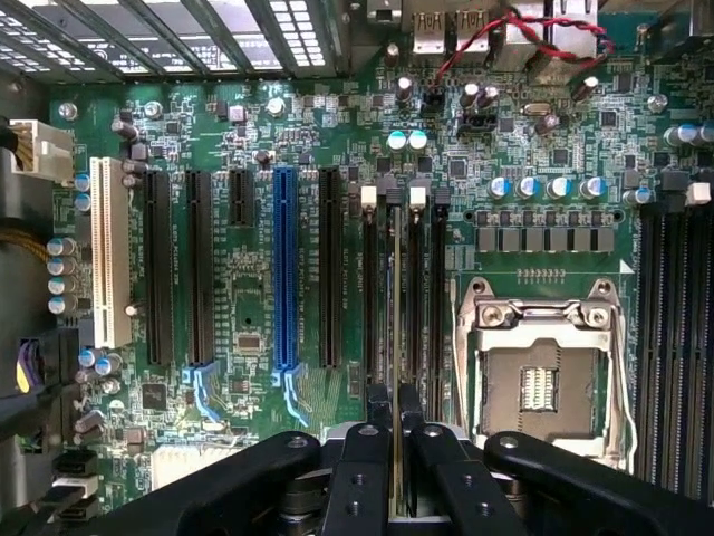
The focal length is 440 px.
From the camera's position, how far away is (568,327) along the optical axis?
0.19 m

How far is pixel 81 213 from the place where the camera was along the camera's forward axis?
0.675ft

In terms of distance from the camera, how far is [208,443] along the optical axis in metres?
0.21

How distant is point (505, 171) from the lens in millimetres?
197

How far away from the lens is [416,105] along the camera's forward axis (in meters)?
0.20

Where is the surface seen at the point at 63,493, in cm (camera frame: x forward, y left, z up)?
(20.1, 13.6, -10.2)

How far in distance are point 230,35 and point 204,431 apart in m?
0.17

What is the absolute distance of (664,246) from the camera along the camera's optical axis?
19.4 cm

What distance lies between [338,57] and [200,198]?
0.09 meters

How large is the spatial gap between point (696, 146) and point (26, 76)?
304 mm

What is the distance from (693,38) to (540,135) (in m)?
0.06

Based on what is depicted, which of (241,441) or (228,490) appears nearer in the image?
(228,490)

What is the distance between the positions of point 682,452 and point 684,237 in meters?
0.10

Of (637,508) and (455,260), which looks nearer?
(637,508)

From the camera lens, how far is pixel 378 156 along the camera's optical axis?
0.20 m

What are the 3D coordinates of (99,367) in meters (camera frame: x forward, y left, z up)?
(0.202, 0.119, -0.044)

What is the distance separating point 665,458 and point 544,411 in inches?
2.27

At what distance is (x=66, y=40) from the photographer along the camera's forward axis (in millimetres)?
166

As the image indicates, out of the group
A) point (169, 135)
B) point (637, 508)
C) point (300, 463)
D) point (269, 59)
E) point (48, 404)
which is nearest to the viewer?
point (637, 508)

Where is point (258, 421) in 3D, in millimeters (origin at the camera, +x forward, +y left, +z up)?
(209, 47, -71)

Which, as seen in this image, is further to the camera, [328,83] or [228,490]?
[328,83]

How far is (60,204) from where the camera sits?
20.8cm

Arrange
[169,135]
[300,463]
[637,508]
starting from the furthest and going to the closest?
[169,135]
[300,463]
[637,508]
